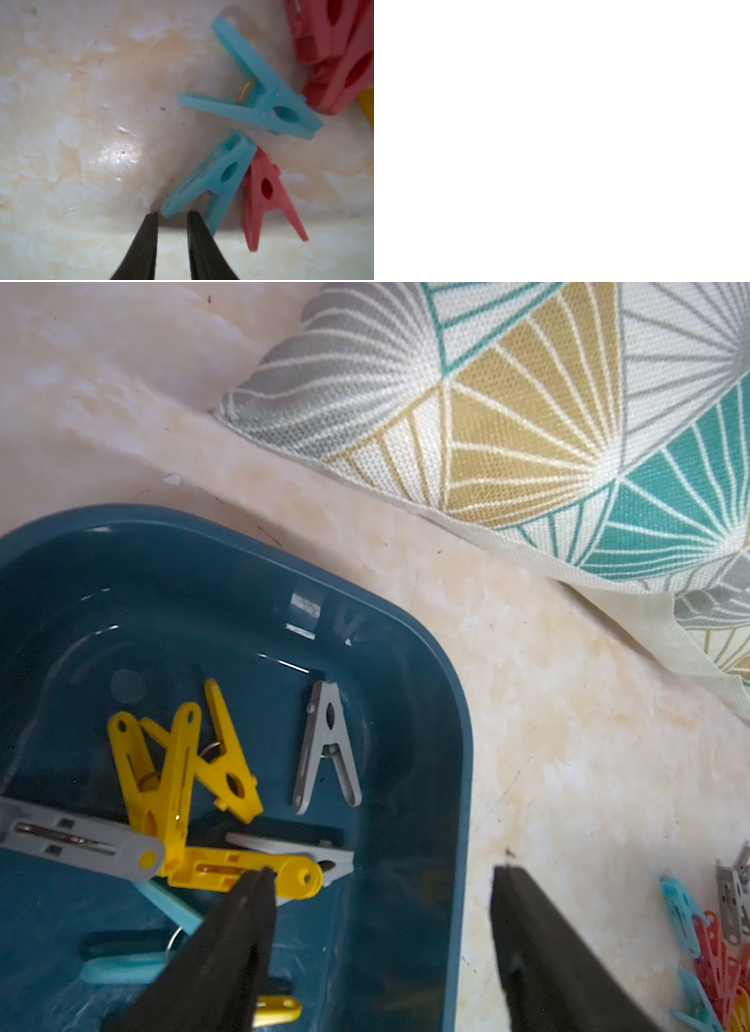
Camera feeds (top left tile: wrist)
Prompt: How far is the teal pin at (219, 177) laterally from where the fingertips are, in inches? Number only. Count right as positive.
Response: 0.7

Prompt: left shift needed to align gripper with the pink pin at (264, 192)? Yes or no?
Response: No.

